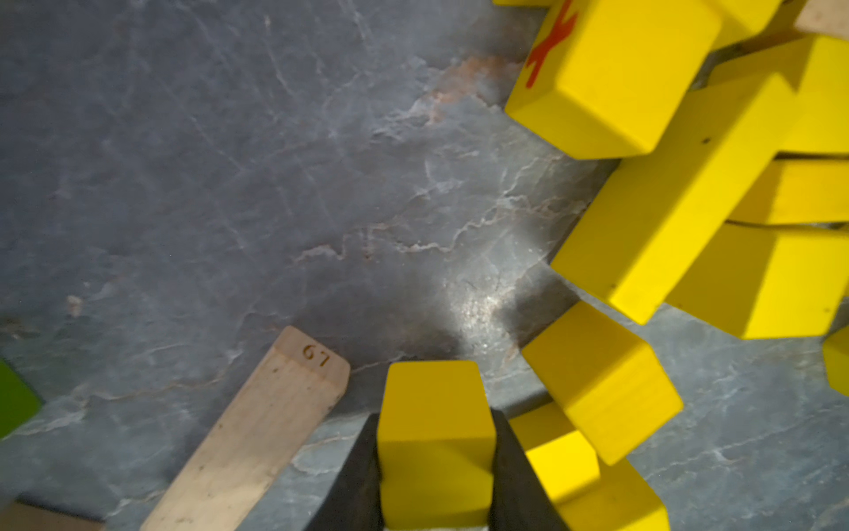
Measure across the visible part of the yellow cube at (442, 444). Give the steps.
Actual size ≈ 3.0 cm
Edges: (377, 446), (495, 443)
Size in the image = √((495 − 377)² + (446 − 443)²) = 118 px
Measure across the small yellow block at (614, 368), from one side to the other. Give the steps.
Actual size ≈ 2.9 cm
Edges: (563, 411), (646, 343)
Size in the image = √((646 − 563)² + (411 − 343)²) = 107 px
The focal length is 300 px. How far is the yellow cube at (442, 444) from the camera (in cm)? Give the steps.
Distance = focal length × actual size ÷ size in the image = 300 × 3.0 ÷ 118 = 7.6 cm
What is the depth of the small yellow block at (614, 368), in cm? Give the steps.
Distance = focal length × actual size ÷ size in the image = 300 × 2.9 ÷ 107 = 8.1 cm
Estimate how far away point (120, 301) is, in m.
0.089
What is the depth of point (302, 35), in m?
0.077
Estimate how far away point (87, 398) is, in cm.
9.5
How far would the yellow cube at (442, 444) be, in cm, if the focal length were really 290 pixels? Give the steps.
Distance = focal length × actual size ÷ size in the image = 290 × 3.0 ÷ 118 = 7.4 cm
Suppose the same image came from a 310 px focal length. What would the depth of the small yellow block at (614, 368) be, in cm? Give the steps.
Distance = focal length × actual size ÷ size in the image = 310 × 2.9 ÷ 107 = 8.4 cm
